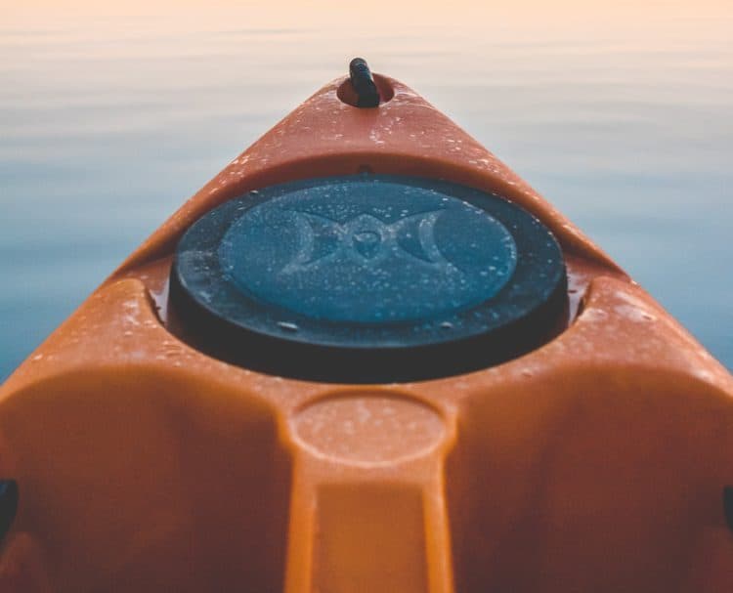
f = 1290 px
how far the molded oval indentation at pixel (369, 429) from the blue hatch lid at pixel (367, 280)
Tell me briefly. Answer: Around 141 mm.
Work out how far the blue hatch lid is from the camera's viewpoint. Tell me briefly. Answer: 814 mm.
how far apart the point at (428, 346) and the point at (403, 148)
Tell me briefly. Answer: Just about 316 mm.
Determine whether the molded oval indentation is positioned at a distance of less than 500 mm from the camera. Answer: no
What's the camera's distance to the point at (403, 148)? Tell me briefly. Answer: About 1027 mm from the camera.
